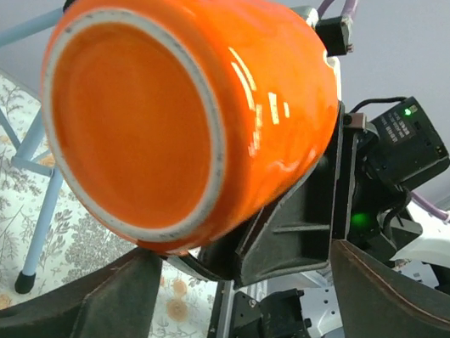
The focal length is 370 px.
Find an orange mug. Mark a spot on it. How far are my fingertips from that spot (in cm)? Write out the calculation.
Where the fingertips would meet: pixel (248, 243), depth ≈ 14.9 cm
Orange mug: pixel (190, 81), depth ≈ 9.3 cm
Forward = object depth - fingertip depth = 9.3 - 14.9 = -5.6 cm
Right of the fingertips ≈ -1.4 cm
Down from the fingertips ≈ -4.8 cm
Distance = √(forward² + right² + down²) = √((-5.6)² + (-1.4)² + (-4.8)²) = 7.5 cm
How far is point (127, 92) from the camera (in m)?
0.106
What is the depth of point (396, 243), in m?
0.349
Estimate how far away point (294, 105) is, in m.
0.116
